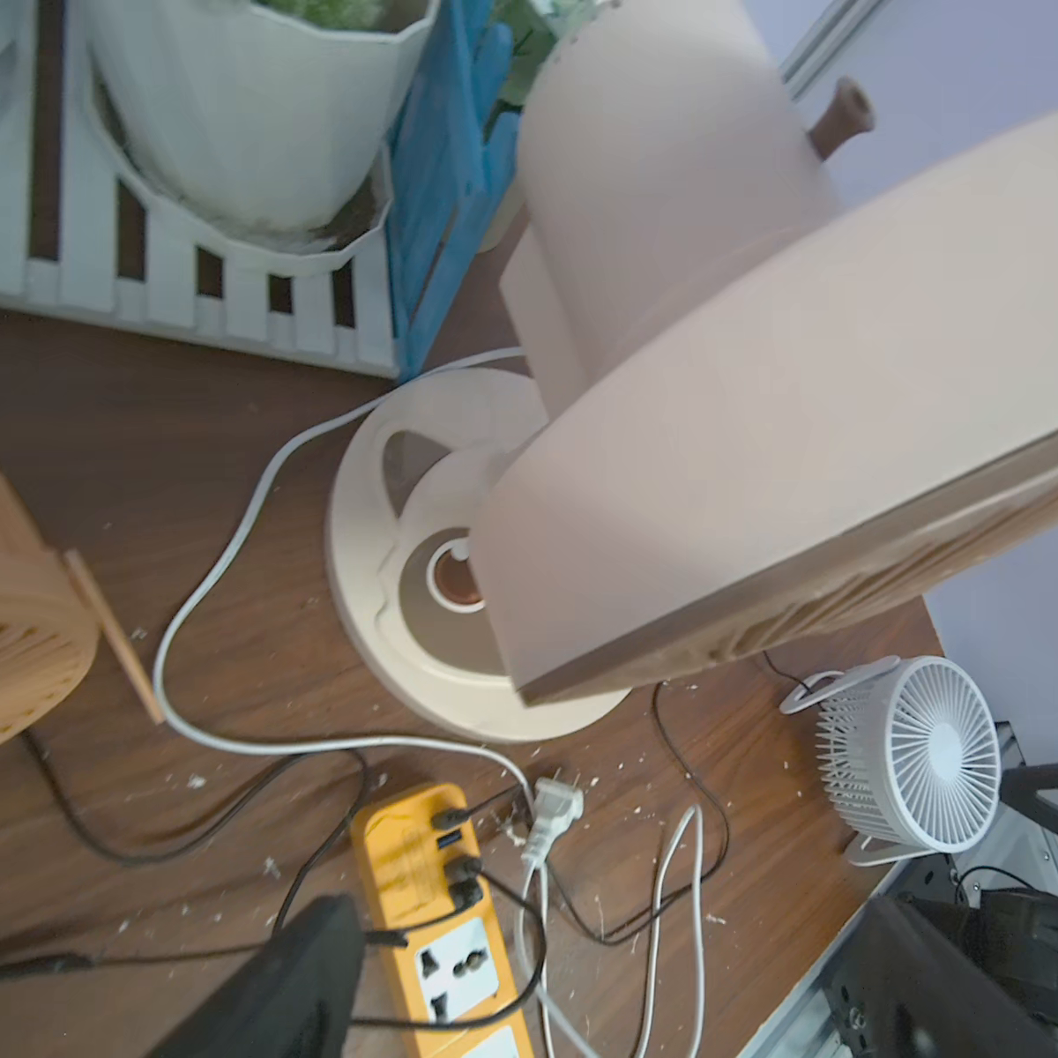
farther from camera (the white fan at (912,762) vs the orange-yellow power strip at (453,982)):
the white fan
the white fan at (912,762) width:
12.0cm
